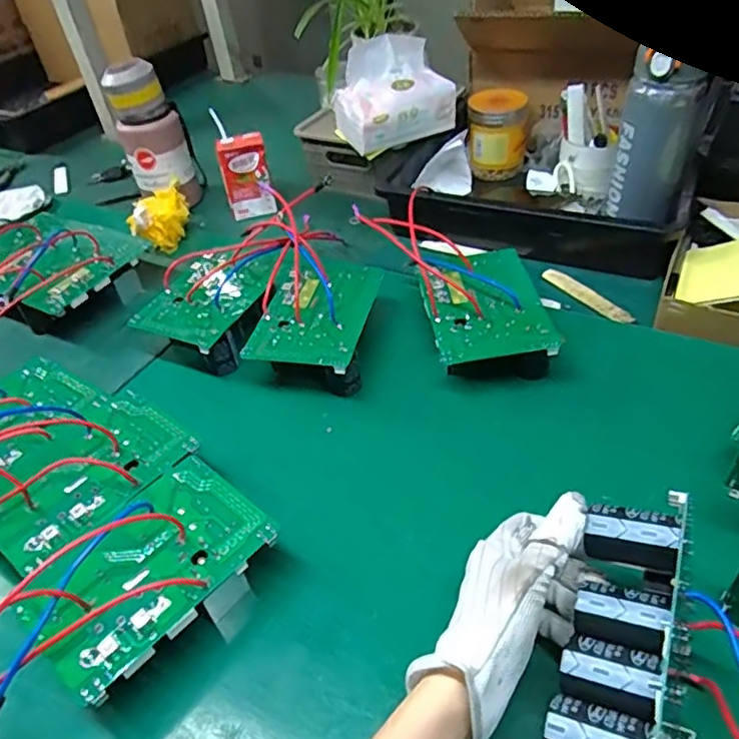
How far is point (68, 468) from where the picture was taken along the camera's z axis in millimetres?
502

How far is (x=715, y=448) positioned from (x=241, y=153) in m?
0.701

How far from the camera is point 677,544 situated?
0.343 m

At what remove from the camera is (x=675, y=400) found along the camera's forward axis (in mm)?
601

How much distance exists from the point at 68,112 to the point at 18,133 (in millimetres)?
109

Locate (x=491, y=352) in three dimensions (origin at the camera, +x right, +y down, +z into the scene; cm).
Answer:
(11.3, -1.5, 56.8)

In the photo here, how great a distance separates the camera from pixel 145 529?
0.452 m

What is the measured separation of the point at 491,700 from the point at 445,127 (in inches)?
28.85

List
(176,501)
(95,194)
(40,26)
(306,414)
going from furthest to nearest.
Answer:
(40,26) → (95,194) → (306,414) → (176,501)

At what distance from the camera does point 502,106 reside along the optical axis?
0.873 meters

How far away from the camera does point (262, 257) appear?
2.259ft

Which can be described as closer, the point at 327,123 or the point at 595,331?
the point at 595,331

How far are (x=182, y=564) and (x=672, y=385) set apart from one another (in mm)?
486

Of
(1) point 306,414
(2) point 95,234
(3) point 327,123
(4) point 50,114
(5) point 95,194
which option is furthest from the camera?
(4) point 50,114

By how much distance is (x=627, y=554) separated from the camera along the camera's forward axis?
357mm

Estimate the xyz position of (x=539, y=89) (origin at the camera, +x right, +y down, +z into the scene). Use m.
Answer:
(0.255, -0.421, 0.917)

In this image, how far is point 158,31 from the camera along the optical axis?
140.4cm

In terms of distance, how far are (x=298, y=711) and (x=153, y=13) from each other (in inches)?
58.82

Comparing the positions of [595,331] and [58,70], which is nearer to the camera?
[595,331]

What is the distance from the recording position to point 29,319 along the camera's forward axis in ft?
2.391

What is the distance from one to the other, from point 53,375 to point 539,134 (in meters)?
0.732

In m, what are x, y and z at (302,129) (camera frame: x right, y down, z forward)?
(-0.100, -0.360, 0.916)

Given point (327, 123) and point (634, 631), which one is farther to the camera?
point (327, 123)
